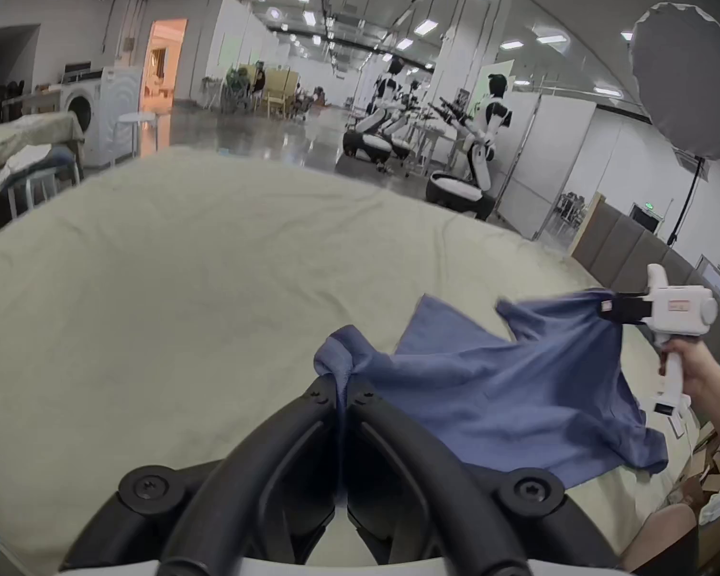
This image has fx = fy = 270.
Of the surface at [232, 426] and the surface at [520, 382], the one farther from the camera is the surface at [520, 382].
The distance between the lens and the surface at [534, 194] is 263 centimetres.
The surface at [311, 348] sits 31 centimetres from the camera.
